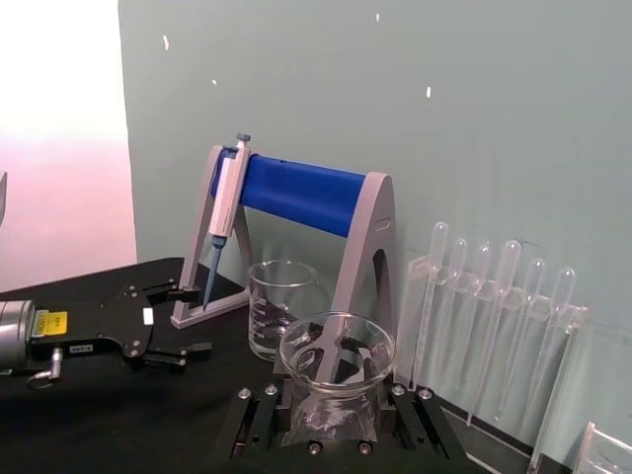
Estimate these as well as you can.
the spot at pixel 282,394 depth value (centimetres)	13.9
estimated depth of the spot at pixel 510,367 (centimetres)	41.4
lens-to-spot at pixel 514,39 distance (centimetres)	36.0
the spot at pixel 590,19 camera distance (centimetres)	32.0
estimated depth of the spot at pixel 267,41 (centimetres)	58.9
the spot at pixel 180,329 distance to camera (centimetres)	58.4
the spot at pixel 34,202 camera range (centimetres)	90.5
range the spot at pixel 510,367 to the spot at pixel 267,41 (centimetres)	54.9
